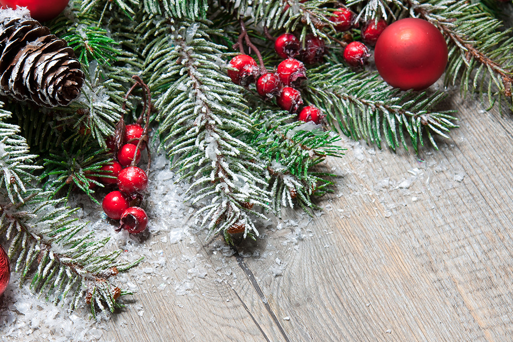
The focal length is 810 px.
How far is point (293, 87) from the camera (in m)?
0.67
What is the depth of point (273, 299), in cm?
60.2
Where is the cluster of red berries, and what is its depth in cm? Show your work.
Location: (297, 63)
Edges: (238, 84), (383, 27)
Apparent span = √((383 - 238)² + (84 - 27)²) = 156 px
Real span ≈ 12.8 cm
Distance from the camera = focal length × real span / apparent span = 810 × 12.8 / 156 = 66.5 cm
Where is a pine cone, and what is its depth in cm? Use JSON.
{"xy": [23, 59], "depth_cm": 57.1}
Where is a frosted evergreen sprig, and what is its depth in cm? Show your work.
Location: (205, 128)
Edges: (169, 23), (247, 233)
Apparent span = √((247 - 169)² + (233 - 23)²) = 224 px
Real span ≈ 17.2 cm
Distance from the camera = focal length × real span / apparent span = 810 × 17.2 / 224 = 62.2 cm
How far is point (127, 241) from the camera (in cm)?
62.6
